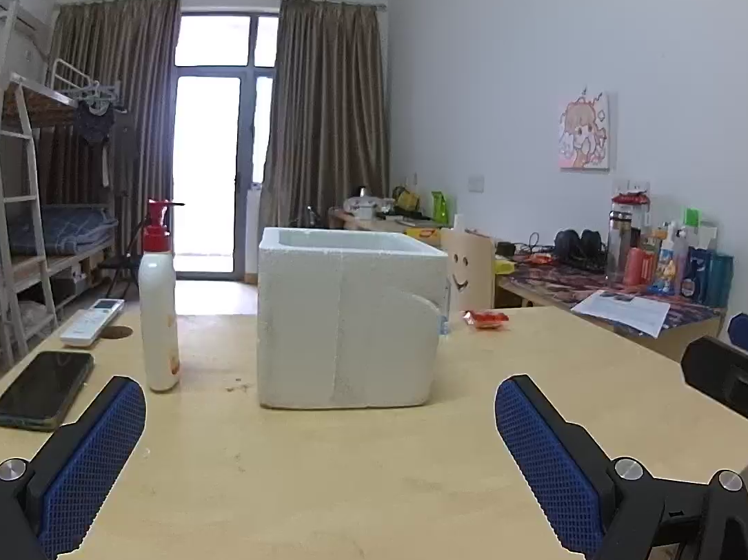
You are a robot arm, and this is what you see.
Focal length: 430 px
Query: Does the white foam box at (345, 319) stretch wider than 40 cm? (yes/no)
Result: No.
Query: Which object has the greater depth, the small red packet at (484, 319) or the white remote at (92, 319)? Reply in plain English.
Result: Seen from the camera, of the small red packet at (484, 319) and the white remote at (92, 319) the further one is the small red packet.
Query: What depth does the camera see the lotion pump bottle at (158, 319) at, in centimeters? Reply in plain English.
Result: The lotion pump bottle at (158, 319) lies at roughly 40.8 cm from the camera.
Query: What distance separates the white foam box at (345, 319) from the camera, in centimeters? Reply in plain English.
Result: The depth of the white foam box at (345, 319) is 39.1 cm.
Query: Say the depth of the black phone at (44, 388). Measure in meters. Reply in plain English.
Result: The range from the camera to the black phone at (44, 388) is 0.362 m.
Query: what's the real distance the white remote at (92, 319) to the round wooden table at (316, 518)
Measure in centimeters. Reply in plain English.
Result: The direct distance between the white remote at (92, 319) and the round wooden table at (316, 518) works out to 46.1 cm.
